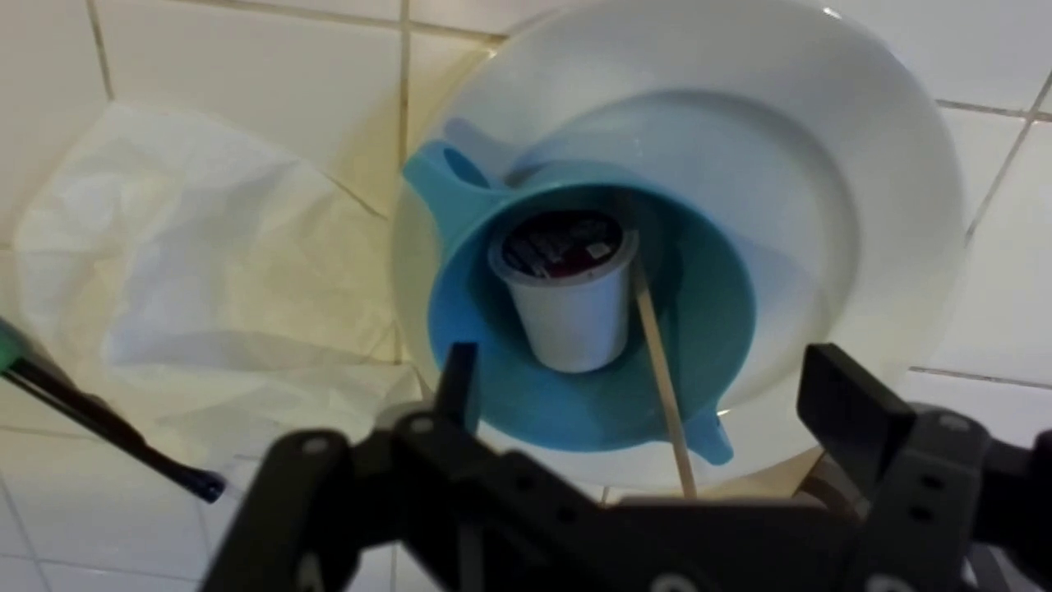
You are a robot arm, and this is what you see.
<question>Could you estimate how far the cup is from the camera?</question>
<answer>209 millimeters</answer>
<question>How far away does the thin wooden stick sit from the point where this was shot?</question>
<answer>197 millimeters</answer>
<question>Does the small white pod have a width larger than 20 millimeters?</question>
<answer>yes</answer>
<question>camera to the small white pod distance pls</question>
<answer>195 millimeters</answer>
